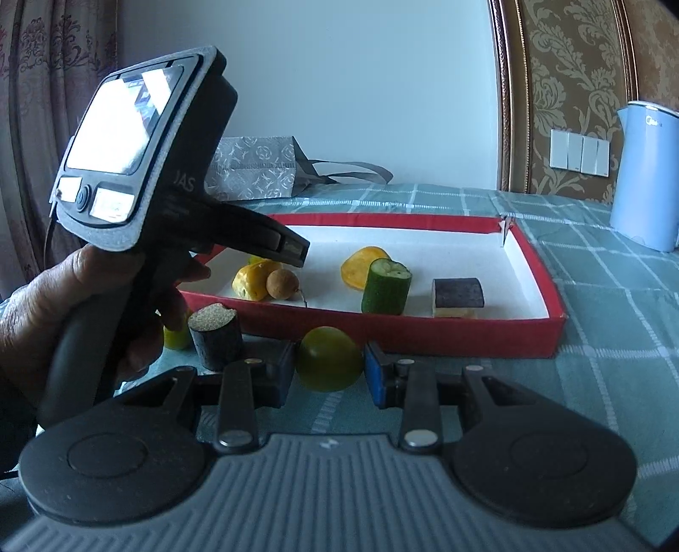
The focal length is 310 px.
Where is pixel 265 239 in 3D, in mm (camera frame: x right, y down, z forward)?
(-30, -15, 151)

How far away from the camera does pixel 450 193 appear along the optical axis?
1.815 feet

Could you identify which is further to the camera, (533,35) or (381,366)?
(533,35)

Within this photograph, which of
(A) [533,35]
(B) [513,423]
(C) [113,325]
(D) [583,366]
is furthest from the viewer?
(A) [533,35]

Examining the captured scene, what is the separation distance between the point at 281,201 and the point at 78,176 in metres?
0.483

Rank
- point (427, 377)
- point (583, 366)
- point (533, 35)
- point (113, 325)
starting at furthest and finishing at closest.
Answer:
point (533, 35) > point (583, 366) > point (113, 325) > point (427, 377)

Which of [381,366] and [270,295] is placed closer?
[381,366]

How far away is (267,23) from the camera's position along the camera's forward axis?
26.84 inches

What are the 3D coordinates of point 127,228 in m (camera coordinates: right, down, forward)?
(-0.067, -0.014, 0.090)

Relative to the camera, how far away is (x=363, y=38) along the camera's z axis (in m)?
0.640

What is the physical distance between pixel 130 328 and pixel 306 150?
788 mm

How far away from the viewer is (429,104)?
67.4 centimetres

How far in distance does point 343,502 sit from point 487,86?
830 millimetres

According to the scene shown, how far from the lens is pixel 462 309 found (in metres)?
0.203

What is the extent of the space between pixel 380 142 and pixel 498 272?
58.1cm

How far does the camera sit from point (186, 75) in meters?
0.092

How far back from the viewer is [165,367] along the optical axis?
20.3cm

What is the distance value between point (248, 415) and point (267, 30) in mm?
958

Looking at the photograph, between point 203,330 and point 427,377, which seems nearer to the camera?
point 427,377

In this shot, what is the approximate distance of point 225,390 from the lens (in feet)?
0.248

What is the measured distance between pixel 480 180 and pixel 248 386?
0.795 meters

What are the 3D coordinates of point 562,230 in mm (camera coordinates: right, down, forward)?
(344, -58, 369)

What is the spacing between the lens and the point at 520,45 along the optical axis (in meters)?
0.467
